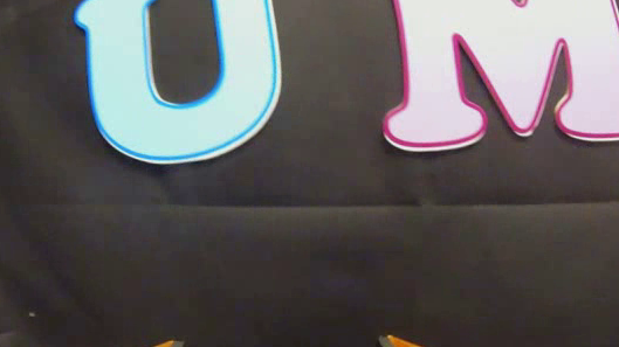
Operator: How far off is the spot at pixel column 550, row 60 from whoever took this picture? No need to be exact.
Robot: around 0.36 m
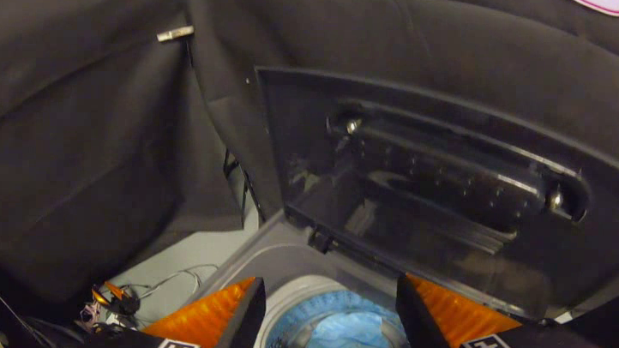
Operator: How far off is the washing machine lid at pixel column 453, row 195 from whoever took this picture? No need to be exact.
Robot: around 0.18 m
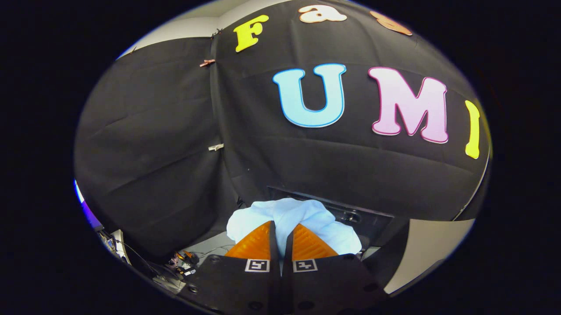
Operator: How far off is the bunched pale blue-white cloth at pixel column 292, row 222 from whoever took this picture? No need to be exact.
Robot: around 0.13 m
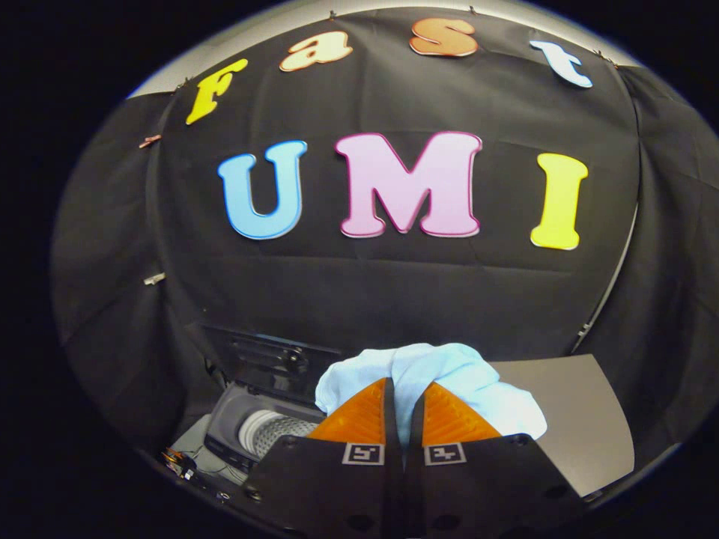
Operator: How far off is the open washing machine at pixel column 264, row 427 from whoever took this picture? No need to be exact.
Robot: around 0.50 m
